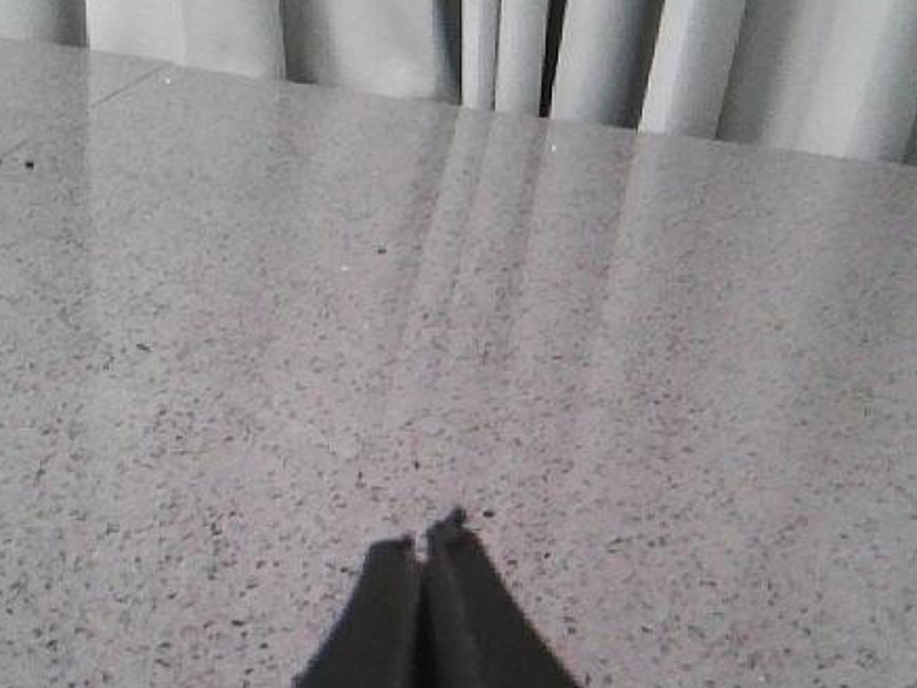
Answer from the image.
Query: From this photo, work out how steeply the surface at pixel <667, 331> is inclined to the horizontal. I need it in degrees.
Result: 0
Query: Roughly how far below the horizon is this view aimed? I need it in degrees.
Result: 27
